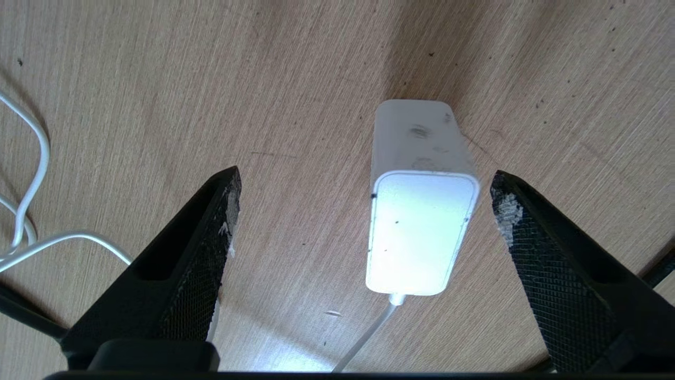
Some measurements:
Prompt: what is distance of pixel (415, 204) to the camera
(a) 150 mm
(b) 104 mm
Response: b

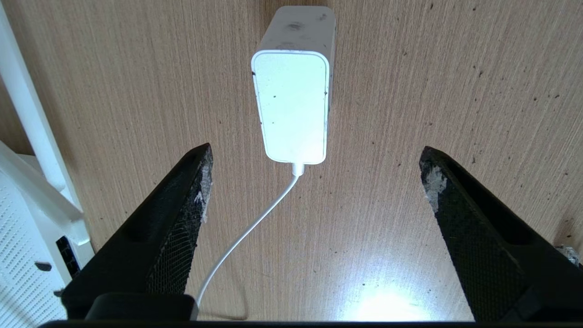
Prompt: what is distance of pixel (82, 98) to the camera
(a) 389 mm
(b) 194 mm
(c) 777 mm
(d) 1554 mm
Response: b

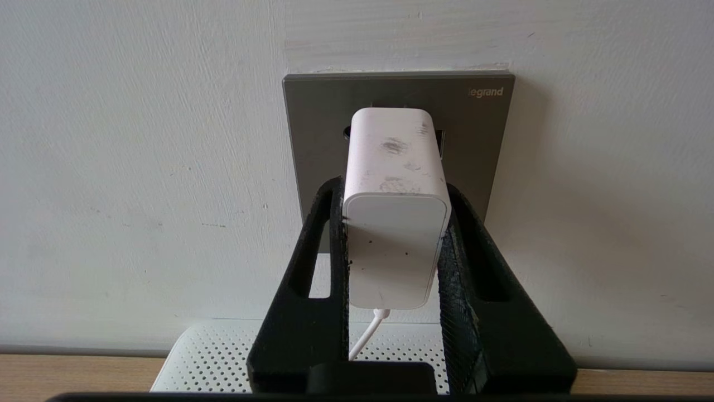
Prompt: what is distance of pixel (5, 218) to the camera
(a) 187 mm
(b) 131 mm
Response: a

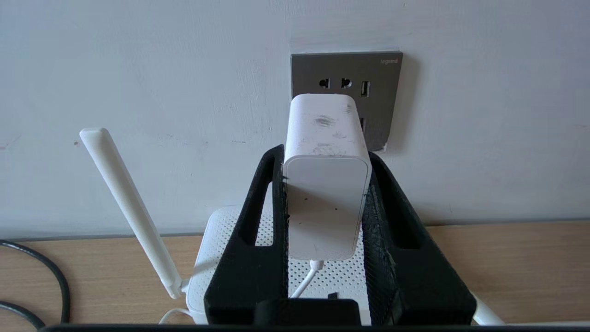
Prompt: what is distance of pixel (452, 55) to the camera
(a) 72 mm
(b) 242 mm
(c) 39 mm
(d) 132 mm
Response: b

